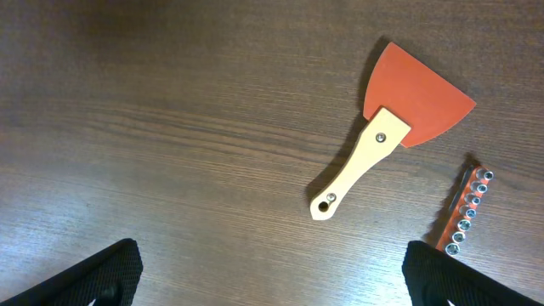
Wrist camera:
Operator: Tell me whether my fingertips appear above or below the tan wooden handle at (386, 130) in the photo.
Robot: below
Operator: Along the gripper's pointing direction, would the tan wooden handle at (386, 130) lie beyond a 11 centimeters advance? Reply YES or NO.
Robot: YES
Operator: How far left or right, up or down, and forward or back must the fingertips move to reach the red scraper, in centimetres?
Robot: right: 14.0, up: 0.3 and forward: 18.7
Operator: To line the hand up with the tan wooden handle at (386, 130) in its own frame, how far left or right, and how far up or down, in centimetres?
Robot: right: 11.2 and down: 2.0
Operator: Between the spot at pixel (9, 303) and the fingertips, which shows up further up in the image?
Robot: the fingertips
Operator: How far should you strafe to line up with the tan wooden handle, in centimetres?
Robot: right: 11.2
